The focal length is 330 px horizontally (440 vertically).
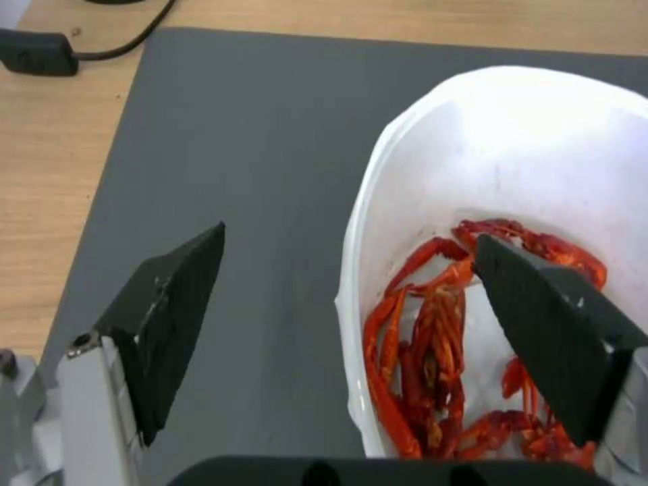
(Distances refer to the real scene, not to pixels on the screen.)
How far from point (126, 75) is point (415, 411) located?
338 mm

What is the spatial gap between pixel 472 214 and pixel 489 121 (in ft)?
0.170

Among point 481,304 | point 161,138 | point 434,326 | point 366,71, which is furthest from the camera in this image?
point 366,71

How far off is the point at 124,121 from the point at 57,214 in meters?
0.083

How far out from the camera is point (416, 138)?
7.17 inches

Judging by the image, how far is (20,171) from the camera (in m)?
0.262

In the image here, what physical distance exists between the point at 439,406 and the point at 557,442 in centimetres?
6.4

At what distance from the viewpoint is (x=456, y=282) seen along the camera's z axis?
218mm

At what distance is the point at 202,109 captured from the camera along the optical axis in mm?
306

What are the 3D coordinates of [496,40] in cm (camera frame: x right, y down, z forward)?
(20.6, -18.0, 38.9)

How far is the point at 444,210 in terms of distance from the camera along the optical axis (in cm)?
22.4

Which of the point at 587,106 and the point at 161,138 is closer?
the point at 587,106

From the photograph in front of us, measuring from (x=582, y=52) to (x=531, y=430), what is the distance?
376mm

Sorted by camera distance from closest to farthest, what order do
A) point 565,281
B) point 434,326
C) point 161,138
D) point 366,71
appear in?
point 565,281, point 434,326, point 161,138, point 366,71

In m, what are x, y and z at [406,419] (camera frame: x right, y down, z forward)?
(0.046, 0.073, 0.181)

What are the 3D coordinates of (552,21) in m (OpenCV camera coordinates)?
(0.293, -0.211, 0.416)

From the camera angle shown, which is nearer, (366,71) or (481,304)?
(481,304)

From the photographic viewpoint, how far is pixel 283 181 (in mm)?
277

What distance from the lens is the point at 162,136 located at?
289 millimetres

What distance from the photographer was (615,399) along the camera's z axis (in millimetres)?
73

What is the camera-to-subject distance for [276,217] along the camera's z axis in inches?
10.28

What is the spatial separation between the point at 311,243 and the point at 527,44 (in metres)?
0.338

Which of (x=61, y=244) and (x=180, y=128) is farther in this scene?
(x=180, y=128)
